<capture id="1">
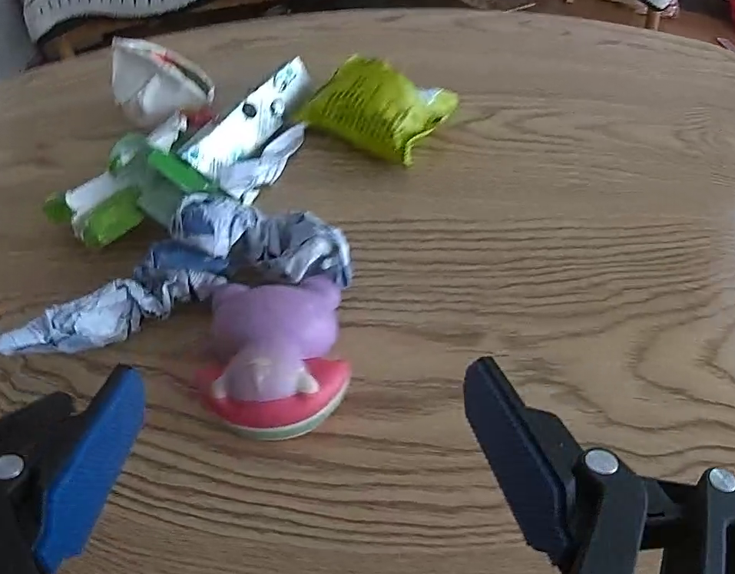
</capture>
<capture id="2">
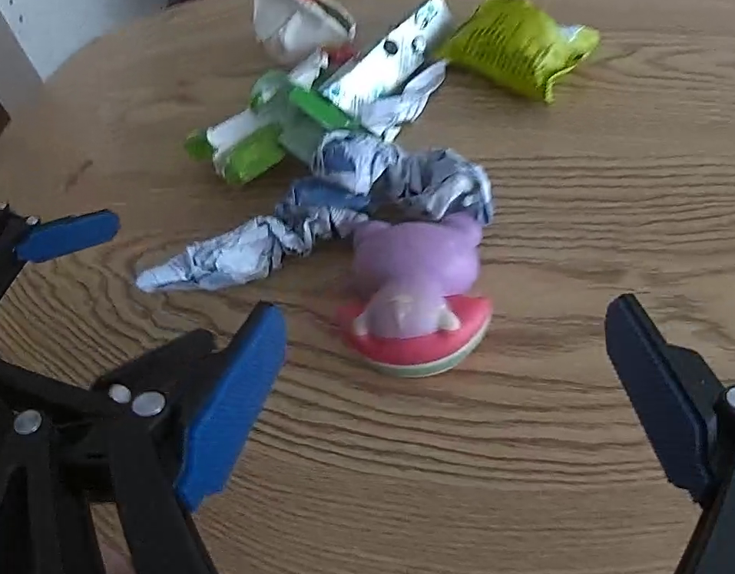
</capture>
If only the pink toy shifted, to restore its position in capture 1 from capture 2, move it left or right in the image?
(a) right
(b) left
(b) left
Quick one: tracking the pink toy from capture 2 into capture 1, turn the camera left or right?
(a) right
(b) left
(b) left
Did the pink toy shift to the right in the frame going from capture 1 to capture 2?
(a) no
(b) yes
(b) yes
